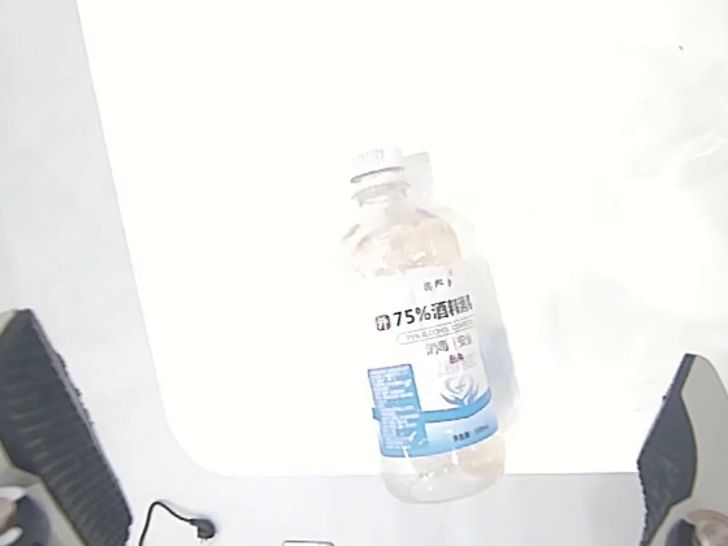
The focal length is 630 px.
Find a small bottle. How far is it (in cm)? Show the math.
Location: (429, 389)
Opposite edges: (392, 148), (449, 499)
Span in pixels = sqrt((449 - 392)^2 + (499 - 148)^2) = 356 px
Real span: about 17.8 cm
Depth = focal length * real span / span in pixels = 630 * 17.8 / 356 = 31.5 cm
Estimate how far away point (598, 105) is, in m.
0.301
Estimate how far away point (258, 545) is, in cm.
120.9
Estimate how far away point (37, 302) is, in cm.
137.2
